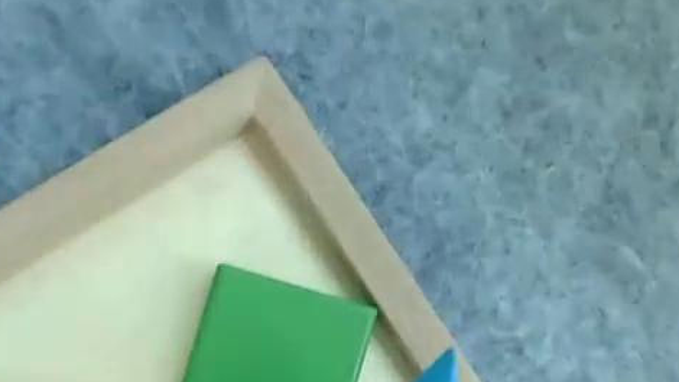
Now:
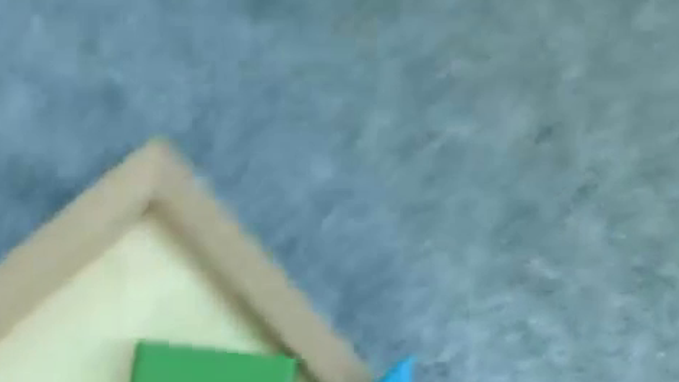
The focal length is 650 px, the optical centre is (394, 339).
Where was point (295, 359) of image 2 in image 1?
[376, 310]
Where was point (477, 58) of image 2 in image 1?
[595, 32]
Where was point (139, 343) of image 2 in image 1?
[219, 266]
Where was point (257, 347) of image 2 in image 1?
[339, 291]
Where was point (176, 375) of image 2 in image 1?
[253, 306]
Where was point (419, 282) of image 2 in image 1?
[504, 253]
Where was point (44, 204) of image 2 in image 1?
[133, 106]
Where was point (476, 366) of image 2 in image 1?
[547, 347]
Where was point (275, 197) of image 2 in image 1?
[371, 140]
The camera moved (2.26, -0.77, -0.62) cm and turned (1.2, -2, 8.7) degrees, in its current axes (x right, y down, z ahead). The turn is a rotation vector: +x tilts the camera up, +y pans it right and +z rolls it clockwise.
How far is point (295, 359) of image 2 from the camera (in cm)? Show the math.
Match in image 1: (376, 310)
Lens distortion: small
Corrected for the turn = (376, 310) rotated by (-1.2, 2, -8.7) degrees = (395, 325)
Parallax in x = 395 - 295 = 100 px
Pixels from centre = 395 - 394 = 1 px
Depth = (focal length × move right - pixels from centre × move ahead) / parallax = (650 × 2.26 - 1 × (-0.62)) / 100 = (1469 - (-0.62)) / 100 = 1469.62 / 100 = 14.7 cm
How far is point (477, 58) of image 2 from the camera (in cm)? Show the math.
Match in image 1: (595, 32)
Lens distortion: small
Corrected for the turn = (595, 32) rotated by (-1.2, 2, -8.7) degrees = (570, 17)
Parallax in x = 570 - 477 = 93 px
Pixels from centre = 570 - 394 = 176 px
Depth = (focal length × move right - pixels from centre × move ahead) / parallax = (650 × 2.26 - 176 × (-0.62)) / 93 = (1469 - (-109.12)) / 93 = 1578.12 / 93 = 17.0 cm
